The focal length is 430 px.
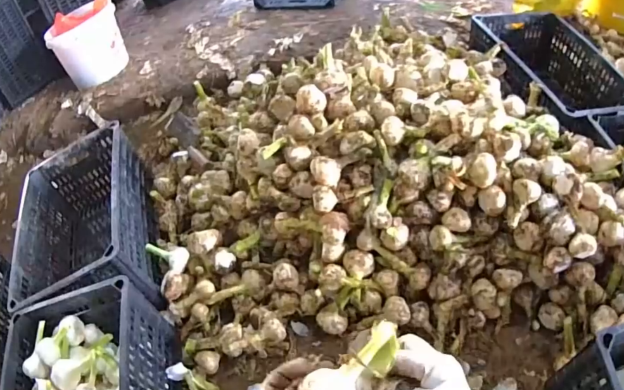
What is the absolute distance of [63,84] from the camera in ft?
4.709

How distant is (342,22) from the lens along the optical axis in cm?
134.3

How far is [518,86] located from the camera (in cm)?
98.1

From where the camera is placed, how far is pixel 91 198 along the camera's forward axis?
109.3cm

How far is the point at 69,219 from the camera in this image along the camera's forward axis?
1092 mm

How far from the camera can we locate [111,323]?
73.8 centimetres

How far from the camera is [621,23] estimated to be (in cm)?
125.3

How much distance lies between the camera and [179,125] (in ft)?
3.703

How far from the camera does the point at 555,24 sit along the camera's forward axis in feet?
3.604
